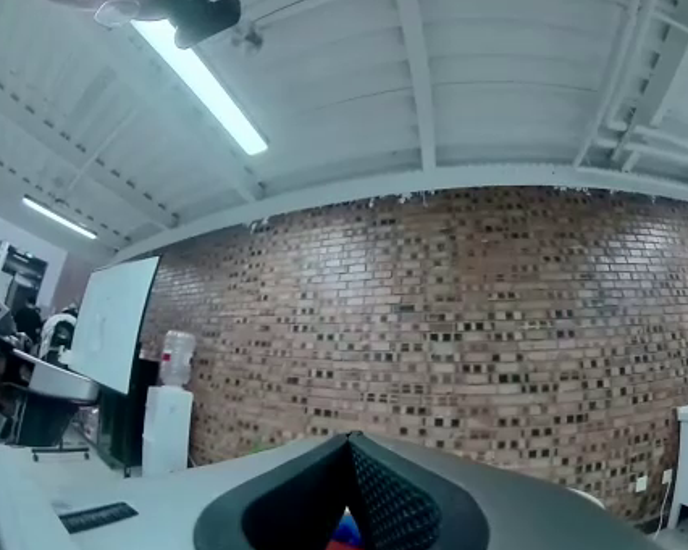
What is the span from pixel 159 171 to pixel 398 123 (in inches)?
109.31

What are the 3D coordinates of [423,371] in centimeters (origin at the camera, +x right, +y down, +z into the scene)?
(50.9, 60.7, 141.9)

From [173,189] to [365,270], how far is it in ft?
9.325

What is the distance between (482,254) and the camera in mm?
1631

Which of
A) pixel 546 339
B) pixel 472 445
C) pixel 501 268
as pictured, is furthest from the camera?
pixel 501 268

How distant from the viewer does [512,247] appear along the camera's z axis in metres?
1.582

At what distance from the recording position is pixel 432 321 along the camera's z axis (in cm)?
153.8

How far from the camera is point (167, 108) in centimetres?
178.8

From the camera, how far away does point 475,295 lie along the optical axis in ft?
4.985

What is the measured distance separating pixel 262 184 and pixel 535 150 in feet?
9.716

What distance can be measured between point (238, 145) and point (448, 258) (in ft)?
7.530

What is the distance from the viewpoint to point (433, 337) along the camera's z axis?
1490 mm

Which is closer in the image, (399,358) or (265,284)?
(399,358)

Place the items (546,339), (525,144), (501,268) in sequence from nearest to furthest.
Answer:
(546,339)
(501,268)
(525,144)

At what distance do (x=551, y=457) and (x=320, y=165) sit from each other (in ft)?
10.223

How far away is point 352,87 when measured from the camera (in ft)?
5.696

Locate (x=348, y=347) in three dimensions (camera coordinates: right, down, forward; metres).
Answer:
(0.027, 0.507, 1.649)

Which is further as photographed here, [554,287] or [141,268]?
[141,268]

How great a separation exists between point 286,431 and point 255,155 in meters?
2.607

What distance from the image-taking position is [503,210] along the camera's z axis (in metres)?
1.730

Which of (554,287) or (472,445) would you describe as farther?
(554,287)

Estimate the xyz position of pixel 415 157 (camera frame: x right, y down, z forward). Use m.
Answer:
(0.707, -1.191, 2.308)

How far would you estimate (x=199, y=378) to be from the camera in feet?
6.467
